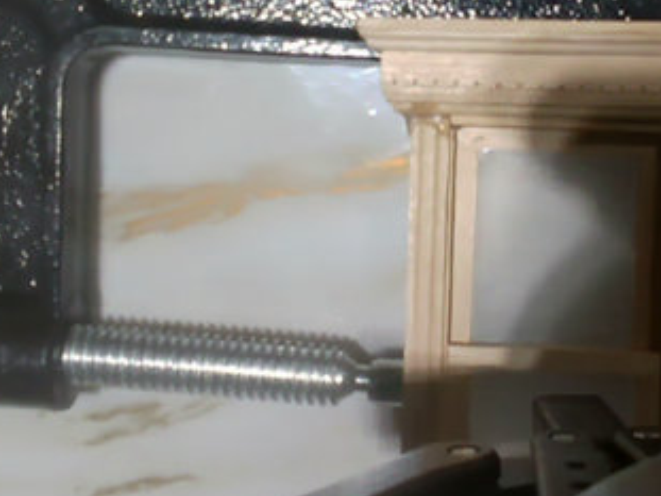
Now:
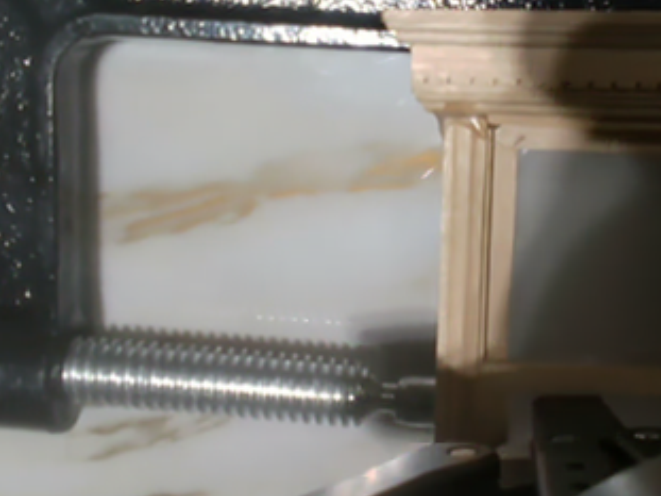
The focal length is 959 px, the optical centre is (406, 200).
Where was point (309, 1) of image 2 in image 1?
[292, 17]
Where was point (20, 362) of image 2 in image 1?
[24, 342]
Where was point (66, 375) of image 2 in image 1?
[66, 357]
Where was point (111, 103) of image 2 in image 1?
[113, 111]
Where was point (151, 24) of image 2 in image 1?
[152, 36]
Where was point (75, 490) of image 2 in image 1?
[70, 474]
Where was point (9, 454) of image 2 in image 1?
[10, 439]
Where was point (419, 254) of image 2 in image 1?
[392, 250]
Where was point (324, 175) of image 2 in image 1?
[305, 177]
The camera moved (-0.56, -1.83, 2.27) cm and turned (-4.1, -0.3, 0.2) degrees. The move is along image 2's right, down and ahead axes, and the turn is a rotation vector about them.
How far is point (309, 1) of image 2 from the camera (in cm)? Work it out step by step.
Same point in image 1: (292, 17)
Lens distortion: small
With the camera's turn undone = (292, 17) rotated by (4.1, 0.3, -0.2) degrees = (294, -55)
Disparity in y = -55 − 1 = -56 px
Pixels from centre = -55 − 200 = -255 px
Depth = (focal length × move down − pixels from centre × move ahead) / disparity = (959 × (-1.83) − (-255) × 2.27) / (-56) = (-1754.97 − (-578.85)) / (-56) = -1176.12 / (-56) = 21.0 cm
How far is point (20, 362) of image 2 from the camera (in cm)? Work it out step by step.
Same point in image 1: (24, 342)
Lens distortion: small
With the camera's turn undone = (24, 342) rotated by (4.1, 0.3, -0.2) degrees = (33, 274)
Disparity in y = 274 − 362 = -88 px
Pixels from centre = 274 − 200 = 74 px
Depth = (focal length × move down − pixels from centre × move ahead) / disparity = (959 × (-1.83) − 74 × 2.27) / (-88) = (-1754.97 − 167.98) / (-88) = -1922.95 / (-88) = 21.9 cm
